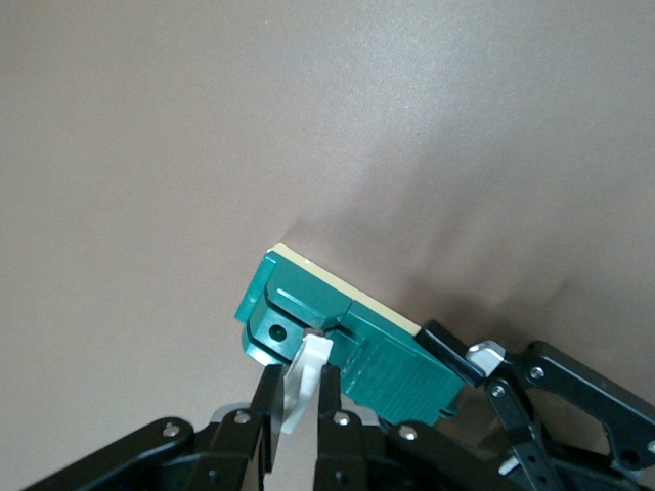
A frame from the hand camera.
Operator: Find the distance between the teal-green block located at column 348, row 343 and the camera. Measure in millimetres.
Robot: approx. 195 millimetres
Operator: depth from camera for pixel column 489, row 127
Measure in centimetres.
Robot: approx. 18.9 centimetres
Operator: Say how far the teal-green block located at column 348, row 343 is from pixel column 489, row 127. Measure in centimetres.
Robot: approx. 12.5 centimetres
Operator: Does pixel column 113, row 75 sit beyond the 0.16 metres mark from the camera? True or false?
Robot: true
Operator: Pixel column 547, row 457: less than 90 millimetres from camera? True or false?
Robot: false
